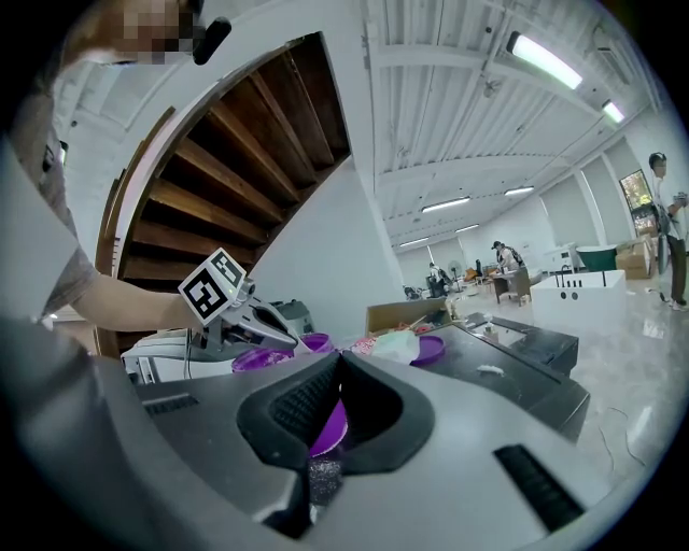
[request] So how much further back is the surface at (483, 306) than the surface at (370, 278), then?
[reply] 1.73 m
[request] I'd like to know which is nearer the camera: the surface at (390, 195) or the surface at (342, 246).
[reply] The surface at (342, 246)
[request] How far back from the lens is the surface at (464, 327)?
[reply] 0.47 m
[request] Estimate how far from the lens the surface at (259, 241) is.
[reply] 1.56 m
[request] How far off is the surface at (483, 306) from the surface at (349, 309)?
[reply] 3.85 m
[request] Could you estimate how far the surface at (349, 309) is from the camera?
[reply] 1.57 m
[request] Measure how far the surface at (259, 241) and the surface at (464, 327) are from each other.
[reply] 1.78 m
